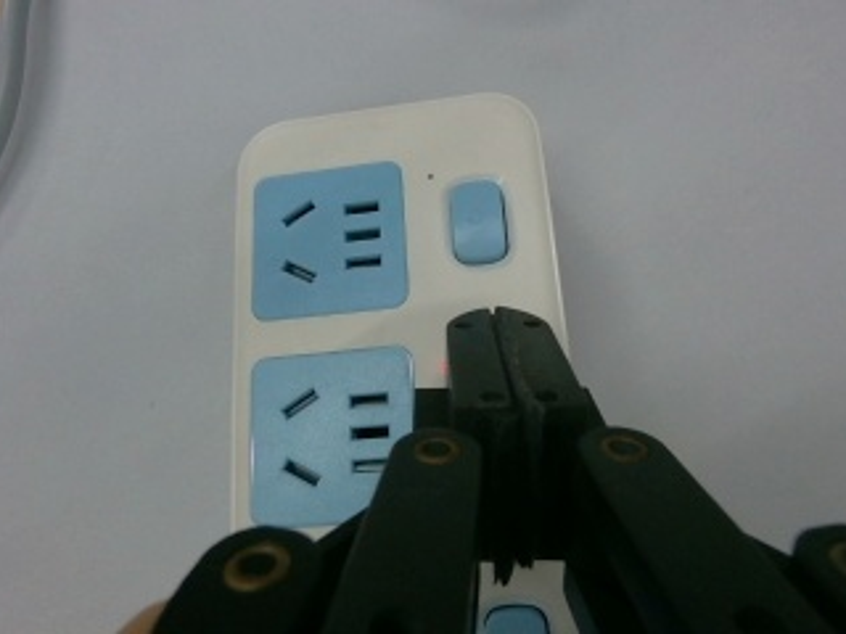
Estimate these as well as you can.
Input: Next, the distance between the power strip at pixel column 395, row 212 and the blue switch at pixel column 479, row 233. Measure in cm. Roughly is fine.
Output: My estimate is 2 cm.
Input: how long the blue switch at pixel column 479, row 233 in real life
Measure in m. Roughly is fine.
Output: 0.02 m.
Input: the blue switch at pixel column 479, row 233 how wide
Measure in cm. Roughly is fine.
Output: Around 1 cm, I'd say.
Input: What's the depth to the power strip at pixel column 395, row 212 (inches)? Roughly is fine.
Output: Looks like 5 in.
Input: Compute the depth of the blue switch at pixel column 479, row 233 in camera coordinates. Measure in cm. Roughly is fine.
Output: That's 12 cm.
